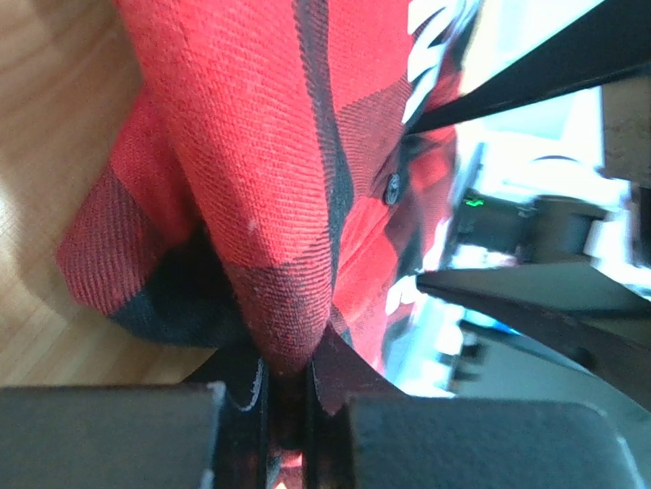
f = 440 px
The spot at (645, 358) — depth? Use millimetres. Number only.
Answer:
131
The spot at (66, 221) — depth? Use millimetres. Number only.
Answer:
76
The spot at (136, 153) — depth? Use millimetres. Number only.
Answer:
79
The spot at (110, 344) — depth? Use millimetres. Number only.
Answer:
95
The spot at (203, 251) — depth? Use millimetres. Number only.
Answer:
96
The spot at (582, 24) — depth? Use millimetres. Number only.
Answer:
130
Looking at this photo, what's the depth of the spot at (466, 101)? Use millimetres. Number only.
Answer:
166
